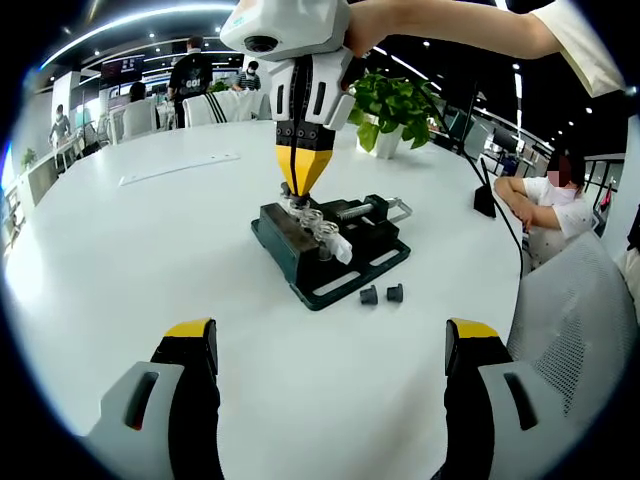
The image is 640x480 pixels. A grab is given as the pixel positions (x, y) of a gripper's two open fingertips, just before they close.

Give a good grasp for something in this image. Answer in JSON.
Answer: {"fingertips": [[364, 313], [372, 283]]}

